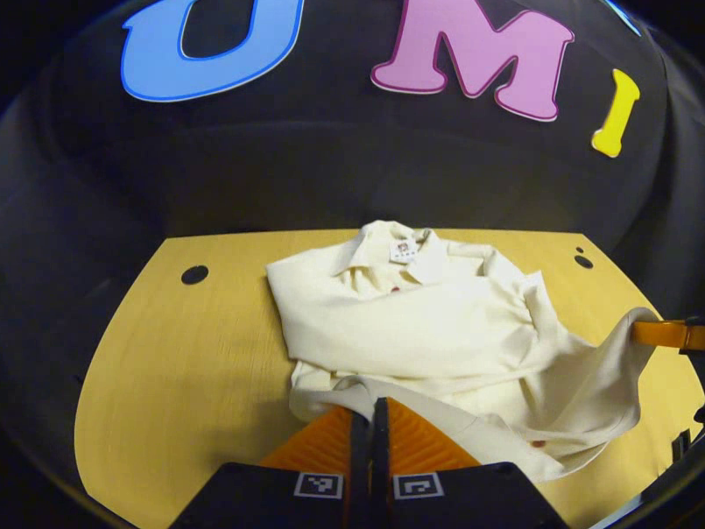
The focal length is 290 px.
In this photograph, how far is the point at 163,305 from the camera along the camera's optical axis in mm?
393

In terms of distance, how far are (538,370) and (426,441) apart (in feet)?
0.940

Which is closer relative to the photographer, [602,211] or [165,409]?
[165,409]

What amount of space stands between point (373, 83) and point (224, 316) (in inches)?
17.57

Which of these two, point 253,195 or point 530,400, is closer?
point 530,400

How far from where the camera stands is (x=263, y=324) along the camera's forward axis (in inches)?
14.57

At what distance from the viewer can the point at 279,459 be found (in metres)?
0.073

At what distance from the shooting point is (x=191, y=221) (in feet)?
1.722

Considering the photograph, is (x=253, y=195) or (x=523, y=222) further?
(x=523, y=222)

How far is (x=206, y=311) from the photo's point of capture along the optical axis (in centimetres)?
38.7

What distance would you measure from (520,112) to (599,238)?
23.29 inches

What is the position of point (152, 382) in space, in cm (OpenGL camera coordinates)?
(-27.0, -17.1, -27.0)

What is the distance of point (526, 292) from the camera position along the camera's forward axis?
0.341 metres

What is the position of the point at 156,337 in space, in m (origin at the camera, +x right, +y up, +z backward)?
(-0.300, -0.120, -0.335)

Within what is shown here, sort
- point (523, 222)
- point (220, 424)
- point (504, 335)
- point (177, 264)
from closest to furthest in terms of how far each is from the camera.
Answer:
point (220, 424) < point (504, 335) < point (177, 264) < point (523, 222)

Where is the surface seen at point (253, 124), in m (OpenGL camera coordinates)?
(-0.160, 0.251, -0.373)

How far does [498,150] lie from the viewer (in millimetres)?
425

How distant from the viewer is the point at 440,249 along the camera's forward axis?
519mm

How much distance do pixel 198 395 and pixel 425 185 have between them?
526 millimetres

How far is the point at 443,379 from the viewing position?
275 mm

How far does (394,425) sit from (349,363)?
19.6 cm

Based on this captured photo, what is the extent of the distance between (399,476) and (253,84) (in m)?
0.482

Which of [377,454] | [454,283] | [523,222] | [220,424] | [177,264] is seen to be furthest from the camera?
[523,222]
